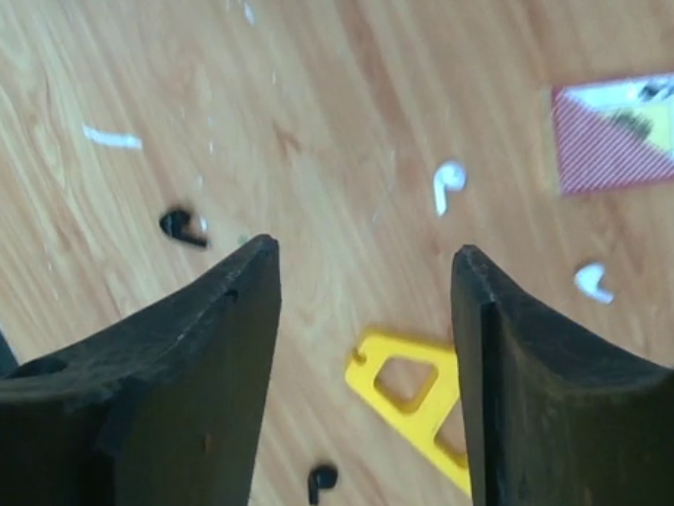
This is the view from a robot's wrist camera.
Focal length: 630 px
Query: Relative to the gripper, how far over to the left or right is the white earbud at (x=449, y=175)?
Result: It comes to 1.6 in right.
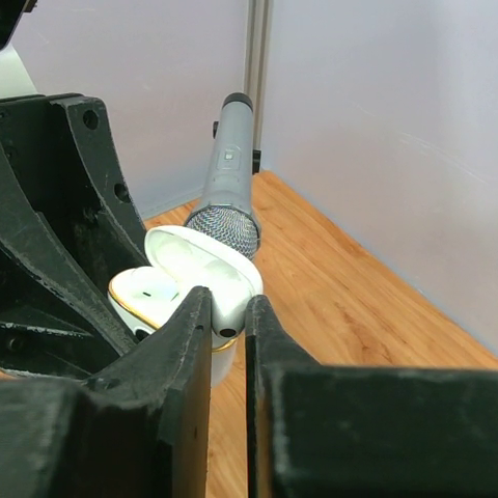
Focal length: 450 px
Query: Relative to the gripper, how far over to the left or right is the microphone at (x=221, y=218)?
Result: It comes to 0.4 in left.
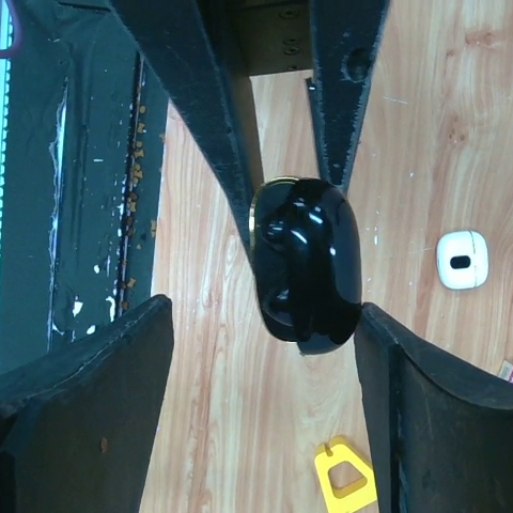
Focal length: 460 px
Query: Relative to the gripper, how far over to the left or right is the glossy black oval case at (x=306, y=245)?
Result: It comes to 0.5 in right.
